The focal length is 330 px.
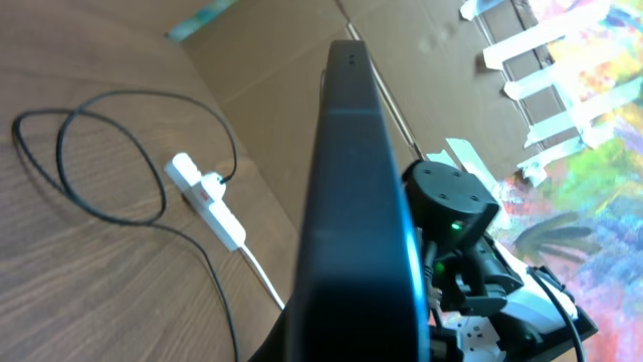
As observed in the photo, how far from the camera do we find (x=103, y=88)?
531mm

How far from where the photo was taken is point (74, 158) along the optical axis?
41.4 cm

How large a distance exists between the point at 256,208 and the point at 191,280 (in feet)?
1.148

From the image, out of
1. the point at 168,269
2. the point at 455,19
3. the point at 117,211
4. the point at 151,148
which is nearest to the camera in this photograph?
the point at 117,211

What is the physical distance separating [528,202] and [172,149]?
948 millimetres

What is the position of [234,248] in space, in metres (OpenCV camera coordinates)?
(-0.169, 0.129, 0.627)

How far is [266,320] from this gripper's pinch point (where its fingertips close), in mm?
582

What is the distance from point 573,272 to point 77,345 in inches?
47.11

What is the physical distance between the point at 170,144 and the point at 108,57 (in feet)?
0.599

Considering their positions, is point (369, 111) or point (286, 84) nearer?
point (369, 111)

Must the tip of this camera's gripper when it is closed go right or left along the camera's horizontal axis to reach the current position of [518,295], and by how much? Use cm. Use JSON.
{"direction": "right", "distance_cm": 21.5}

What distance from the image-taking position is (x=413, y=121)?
912mm

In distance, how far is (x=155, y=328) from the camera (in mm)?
397

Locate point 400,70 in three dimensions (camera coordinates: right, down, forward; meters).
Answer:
(0.211, -0.300, 0.883)

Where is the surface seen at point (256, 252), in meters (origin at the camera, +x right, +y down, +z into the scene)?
(-0.144, 0.156, 0.717)

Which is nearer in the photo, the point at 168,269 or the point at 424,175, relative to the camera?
the point at 424,175

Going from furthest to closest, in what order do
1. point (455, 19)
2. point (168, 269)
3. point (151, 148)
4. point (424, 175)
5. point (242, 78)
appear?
point (242, 78)
point (455, 19)
point (151, 148)
point (168, 269)
point (424, 175)

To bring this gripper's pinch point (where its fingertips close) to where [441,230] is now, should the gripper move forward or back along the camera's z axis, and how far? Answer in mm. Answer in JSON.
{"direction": "forward", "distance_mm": 137}

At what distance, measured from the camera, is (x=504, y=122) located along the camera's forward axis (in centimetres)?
88.9

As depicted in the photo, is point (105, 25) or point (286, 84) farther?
point (286, 84)

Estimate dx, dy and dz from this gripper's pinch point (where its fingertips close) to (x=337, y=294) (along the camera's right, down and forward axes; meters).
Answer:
(0.003, -0.018, -0.051)

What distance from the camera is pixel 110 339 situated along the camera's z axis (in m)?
0.341

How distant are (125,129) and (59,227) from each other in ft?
0.745

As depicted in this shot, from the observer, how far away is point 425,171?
9.90 inches

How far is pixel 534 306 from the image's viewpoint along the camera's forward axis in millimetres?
377

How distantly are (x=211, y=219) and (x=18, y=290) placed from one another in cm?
32.1

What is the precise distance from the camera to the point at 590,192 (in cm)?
91.2
